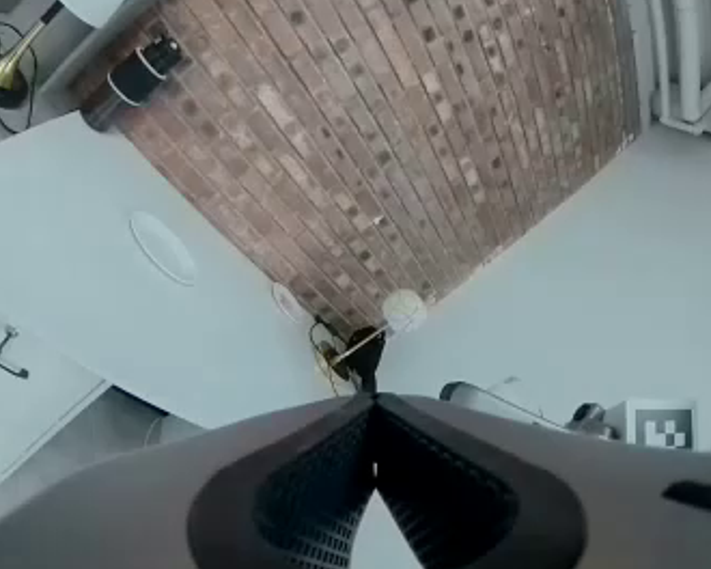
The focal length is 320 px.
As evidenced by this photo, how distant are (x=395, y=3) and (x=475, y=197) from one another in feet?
2.329

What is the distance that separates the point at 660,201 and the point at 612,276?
0.465m

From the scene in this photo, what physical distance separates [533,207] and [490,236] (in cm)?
24.3

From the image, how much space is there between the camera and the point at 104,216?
0.479 metres

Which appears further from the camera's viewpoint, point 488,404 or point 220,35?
point 220,35

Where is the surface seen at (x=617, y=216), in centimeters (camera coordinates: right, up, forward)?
(113.7, 26.5, 115.1)

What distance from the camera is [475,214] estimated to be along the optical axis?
1.170 meters

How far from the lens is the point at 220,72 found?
2.149ft

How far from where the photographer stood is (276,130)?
30.82 inches

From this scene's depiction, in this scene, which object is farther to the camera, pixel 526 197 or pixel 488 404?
pixel 526 197

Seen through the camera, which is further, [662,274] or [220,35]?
[662,274]

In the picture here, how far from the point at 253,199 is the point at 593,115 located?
4.599 ft

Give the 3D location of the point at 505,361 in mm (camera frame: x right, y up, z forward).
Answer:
(552, -296, 1146)

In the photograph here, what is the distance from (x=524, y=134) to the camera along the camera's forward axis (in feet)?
3.357

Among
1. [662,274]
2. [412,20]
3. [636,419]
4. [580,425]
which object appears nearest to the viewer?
[636,419]

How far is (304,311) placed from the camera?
1146 millimetres

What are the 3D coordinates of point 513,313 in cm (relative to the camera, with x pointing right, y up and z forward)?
(62.4, -12.7, 121.4)

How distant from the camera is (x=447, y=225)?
3.797ft

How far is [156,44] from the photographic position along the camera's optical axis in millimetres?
498

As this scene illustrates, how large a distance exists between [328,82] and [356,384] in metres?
0.925

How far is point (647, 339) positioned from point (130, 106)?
1654 mm

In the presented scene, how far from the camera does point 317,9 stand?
0.625 meters

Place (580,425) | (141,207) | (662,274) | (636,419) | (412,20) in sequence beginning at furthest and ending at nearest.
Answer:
(662,274) → (412,20) → (141,207) → (580,425) → (636,419)
